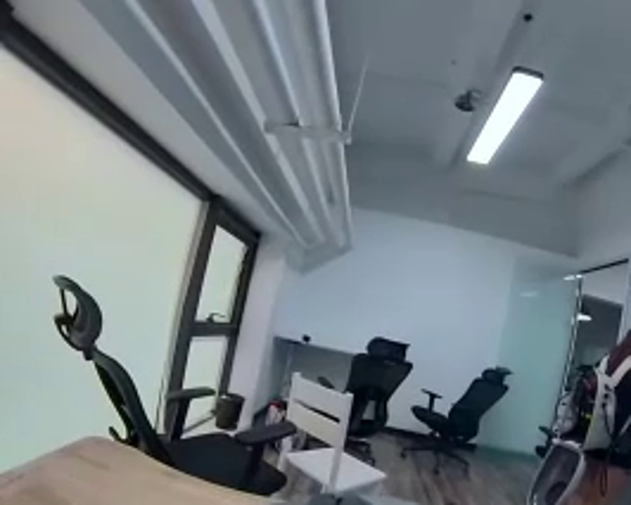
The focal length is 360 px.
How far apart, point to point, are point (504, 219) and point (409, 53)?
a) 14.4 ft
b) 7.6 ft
b) 7.6 ft
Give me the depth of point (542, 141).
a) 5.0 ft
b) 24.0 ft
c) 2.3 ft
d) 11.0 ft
d) 11.0 ft
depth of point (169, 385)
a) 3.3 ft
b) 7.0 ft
b) 7.0 ft
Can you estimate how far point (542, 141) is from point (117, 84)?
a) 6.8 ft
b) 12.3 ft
b) 12.3 ft
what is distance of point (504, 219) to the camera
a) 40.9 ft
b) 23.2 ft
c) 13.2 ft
c) 13.2 ft
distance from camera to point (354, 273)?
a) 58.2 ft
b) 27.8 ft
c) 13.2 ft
c) 13.2 ft
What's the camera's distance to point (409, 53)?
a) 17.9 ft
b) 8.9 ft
b) 8.9 ft
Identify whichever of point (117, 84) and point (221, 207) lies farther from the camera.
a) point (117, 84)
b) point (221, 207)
b) point (221, 207)
